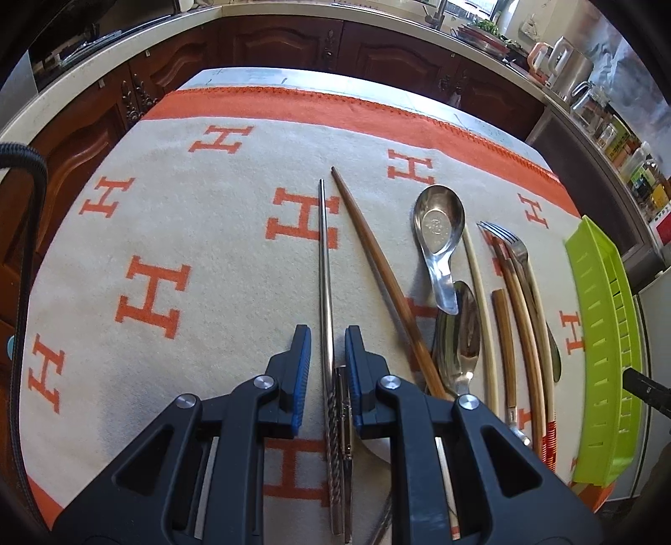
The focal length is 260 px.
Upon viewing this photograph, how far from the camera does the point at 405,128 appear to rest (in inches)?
10.10

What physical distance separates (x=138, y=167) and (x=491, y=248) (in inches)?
12.40

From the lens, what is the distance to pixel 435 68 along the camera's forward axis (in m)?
0.568

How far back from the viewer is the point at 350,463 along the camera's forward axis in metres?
0.096

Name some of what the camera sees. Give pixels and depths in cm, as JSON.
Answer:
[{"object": "cloth", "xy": [180, 218], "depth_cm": 15.3}, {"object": "metal chopstick", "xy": [324, 268], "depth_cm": 15.0}, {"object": "fork", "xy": [518, 256], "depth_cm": 17.0}, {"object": "brown wooden chopstick", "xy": [386, 272], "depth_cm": 15.2}]

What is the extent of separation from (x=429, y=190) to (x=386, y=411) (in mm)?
166

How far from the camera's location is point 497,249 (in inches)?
7.22

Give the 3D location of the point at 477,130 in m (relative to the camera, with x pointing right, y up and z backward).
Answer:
(0.236, 0.210, -0.321)

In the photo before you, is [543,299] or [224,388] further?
[543,299]

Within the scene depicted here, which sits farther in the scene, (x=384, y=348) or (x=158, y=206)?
(x=158, y=206)

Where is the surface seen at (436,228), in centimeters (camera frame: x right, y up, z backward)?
(7.8, 2.5, -17.4)

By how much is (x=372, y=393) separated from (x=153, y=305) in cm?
12.5

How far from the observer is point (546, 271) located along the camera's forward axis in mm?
189

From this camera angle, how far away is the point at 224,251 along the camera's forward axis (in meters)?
0.146

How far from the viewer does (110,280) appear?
0.399 feet

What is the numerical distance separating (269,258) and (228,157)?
103mm

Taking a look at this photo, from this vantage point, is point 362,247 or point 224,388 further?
point 362,247

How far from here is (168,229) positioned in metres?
0.147
